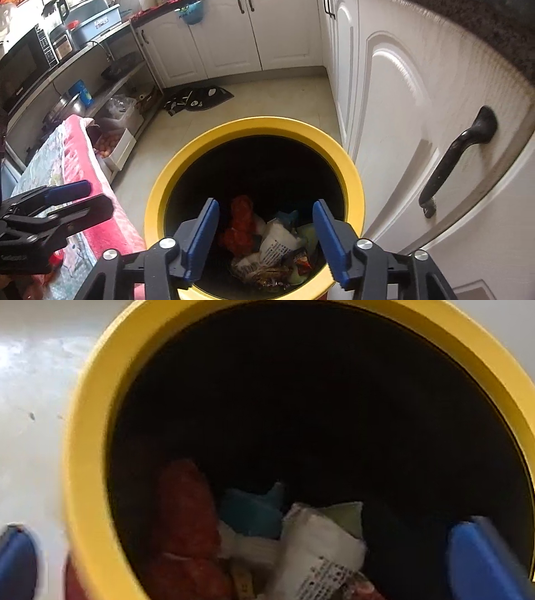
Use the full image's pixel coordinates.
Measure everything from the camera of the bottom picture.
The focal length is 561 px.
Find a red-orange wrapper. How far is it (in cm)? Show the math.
Position in the image: (182, 527)
Edge pixels: (146, 562), (221, 544)
Apparent size = √((221 - 146)² + (562 - 544)²) = 77 px
Real size ≈ 5.5 cm
Depth = focal length · real size / apparent size = 561 · 5.5 / 77 = 40.1 cm
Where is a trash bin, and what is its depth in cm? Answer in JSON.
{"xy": [92, 392], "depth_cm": 24.5}
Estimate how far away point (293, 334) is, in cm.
34.5
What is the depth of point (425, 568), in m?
0.369
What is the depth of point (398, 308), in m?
0.330
